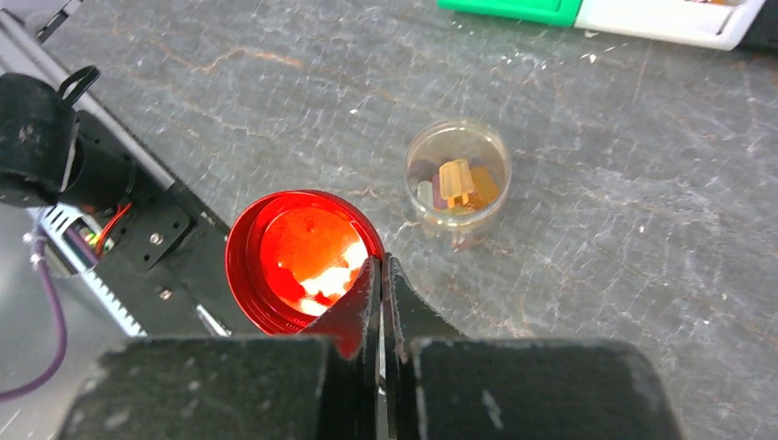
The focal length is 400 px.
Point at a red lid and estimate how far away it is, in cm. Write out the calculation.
Pixel: (304, 238)
Edges: (238, 303), (348, 203)
Size in pixels = sqrt((348 - 238)**2 + (303 - 203)**2) = 149 px
Physical size ~ 6.0 cm
Distance = focal length * physical size / size in pixels = 400 * 6.0 / 149 = 16.1 cm
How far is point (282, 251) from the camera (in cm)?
16.2
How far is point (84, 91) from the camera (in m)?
0.432
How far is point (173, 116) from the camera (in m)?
0.412
